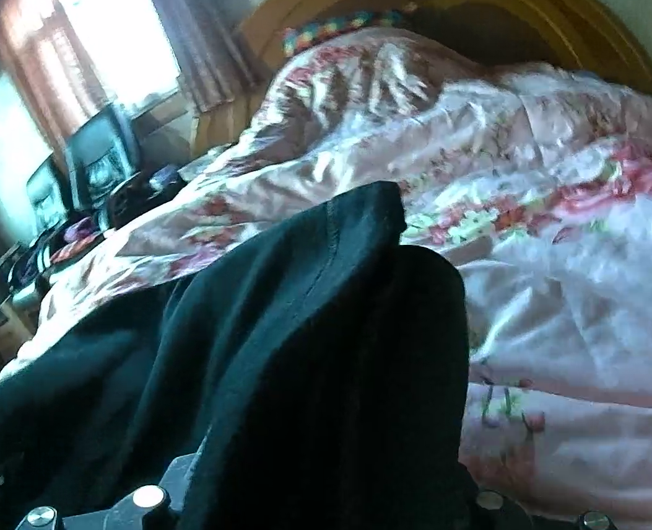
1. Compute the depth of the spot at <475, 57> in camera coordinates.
131.8 cm
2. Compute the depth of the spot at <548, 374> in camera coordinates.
18.4 cm
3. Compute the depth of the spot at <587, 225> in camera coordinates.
25.1 cm
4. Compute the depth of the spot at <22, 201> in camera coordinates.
220.9 cm
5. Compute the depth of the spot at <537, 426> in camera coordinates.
16.2 cm
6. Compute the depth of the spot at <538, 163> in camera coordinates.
40.1 cm
